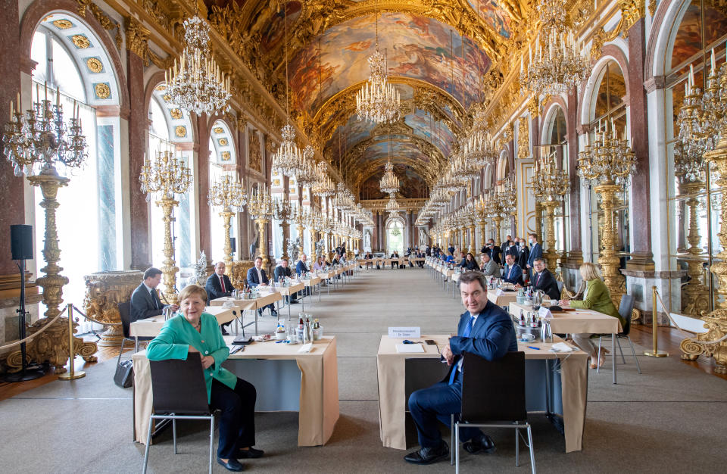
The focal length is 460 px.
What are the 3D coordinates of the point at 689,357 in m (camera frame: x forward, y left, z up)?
(5.73, -4.04, -1.50)

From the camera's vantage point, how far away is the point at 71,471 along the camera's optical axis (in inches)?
129

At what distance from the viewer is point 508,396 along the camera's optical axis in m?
2.87

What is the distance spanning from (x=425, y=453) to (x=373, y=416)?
3.25 ft

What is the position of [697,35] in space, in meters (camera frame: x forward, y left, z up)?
(7.07, -5.12, 3.08)

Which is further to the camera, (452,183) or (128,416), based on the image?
(452,183)

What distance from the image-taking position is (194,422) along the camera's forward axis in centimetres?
420

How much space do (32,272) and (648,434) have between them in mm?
7447

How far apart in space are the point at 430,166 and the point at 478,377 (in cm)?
3833

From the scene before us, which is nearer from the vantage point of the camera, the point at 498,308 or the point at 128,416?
the point at 498,308

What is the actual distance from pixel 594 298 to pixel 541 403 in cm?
206

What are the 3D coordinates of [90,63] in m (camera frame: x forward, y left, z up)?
(8.17, 4.83, 3.06)

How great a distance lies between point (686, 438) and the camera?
364 cm

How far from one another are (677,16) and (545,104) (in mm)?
5988

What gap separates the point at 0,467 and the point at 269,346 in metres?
2.08

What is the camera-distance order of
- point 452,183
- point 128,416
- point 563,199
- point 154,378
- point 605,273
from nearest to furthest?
point 154,378, point 128,416, point 605,273, point 563,199, point 452,183

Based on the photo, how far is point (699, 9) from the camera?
707 cm

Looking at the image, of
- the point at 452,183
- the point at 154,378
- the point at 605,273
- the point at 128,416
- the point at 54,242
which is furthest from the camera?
the point at 452,183

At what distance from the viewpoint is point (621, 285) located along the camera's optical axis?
26.6 feet

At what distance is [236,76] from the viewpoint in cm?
1434

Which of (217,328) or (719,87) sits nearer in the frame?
(217,328)

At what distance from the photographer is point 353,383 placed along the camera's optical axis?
206 inches

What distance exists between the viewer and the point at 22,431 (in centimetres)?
400
